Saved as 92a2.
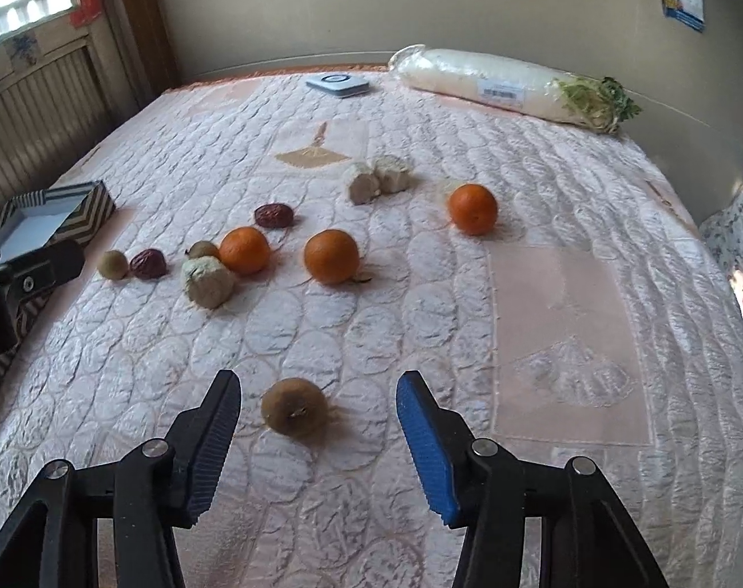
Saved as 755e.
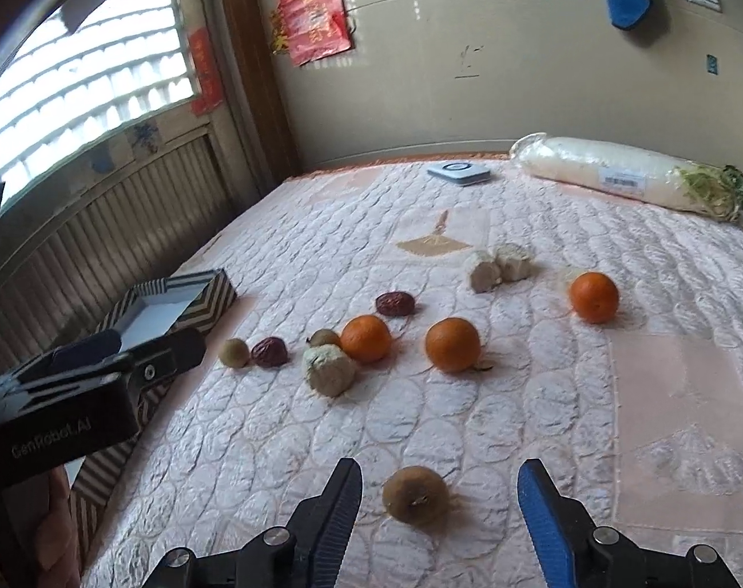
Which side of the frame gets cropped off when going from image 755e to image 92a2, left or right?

left

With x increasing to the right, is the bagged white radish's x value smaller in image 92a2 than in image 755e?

yes

